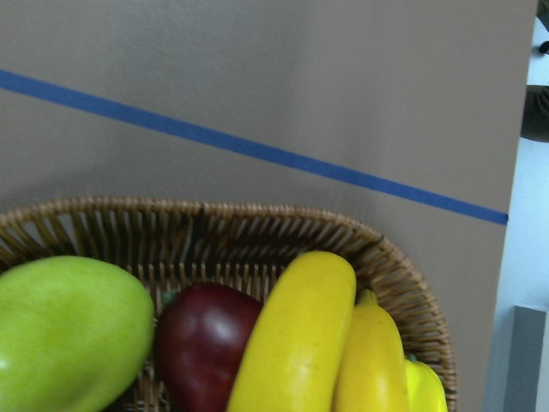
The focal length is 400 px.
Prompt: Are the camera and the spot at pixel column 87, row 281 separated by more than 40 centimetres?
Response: no

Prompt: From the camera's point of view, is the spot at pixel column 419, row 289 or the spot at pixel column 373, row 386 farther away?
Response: the spot at pixel column 419, row 289

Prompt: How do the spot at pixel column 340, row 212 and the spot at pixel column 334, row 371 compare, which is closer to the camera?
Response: the spot at pixel column 334, row 371

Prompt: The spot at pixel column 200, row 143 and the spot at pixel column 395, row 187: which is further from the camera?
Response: the spot at pixel column 395, row 187

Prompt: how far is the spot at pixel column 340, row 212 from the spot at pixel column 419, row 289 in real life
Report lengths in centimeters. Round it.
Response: 7 centimetres

